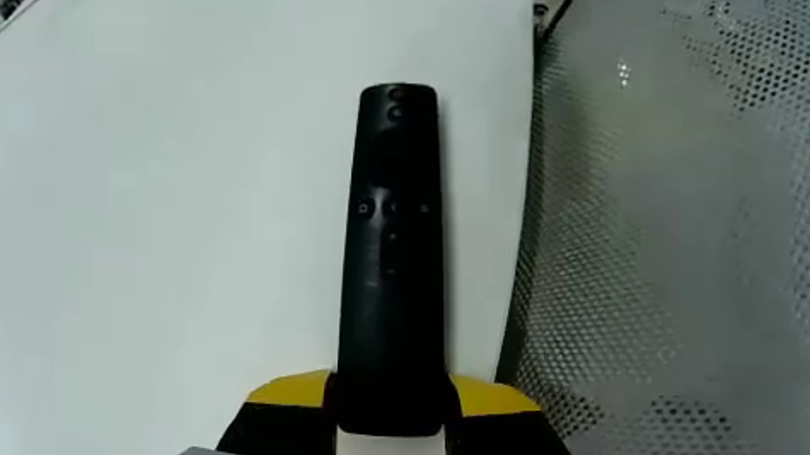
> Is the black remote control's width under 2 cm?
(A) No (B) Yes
A
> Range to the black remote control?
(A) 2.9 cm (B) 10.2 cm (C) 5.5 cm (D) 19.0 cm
B
